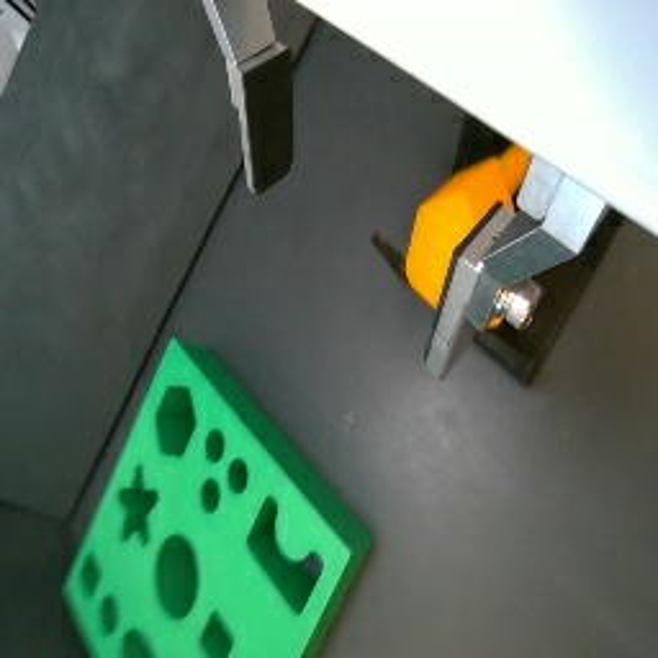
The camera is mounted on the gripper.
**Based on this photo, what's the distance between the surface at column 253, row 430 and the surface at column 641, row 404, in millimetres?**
281 millimetres

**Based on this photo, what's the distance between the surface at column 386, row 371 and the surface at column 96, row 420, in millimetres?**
351 millimetres

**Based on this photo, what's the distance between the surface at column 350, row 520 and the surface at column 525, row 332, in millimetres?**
172 millimetres

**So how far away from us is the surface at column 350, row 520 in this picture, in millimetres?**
325 millimetres

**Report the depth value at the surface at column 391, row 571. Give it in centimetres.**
31.8 centimetres

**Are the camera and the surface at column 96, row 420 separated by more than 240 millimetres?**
yes

